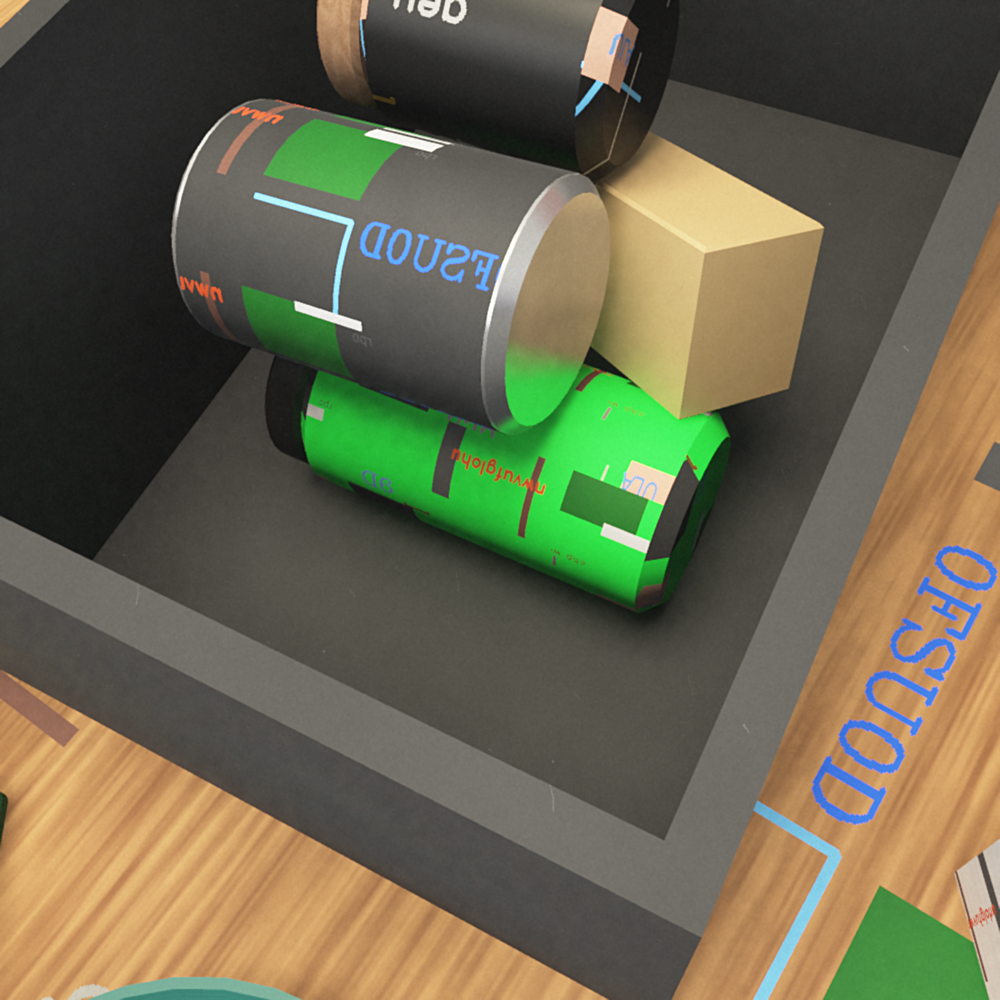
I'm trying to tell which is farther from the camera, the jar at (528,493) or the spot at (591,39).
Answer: the jar at (528,493)
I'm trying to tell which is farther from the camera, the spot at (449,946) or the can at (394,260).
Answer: the spot at (449,946)
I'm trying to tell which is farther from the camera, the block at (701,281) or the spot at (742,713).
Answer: the block at (701,281)
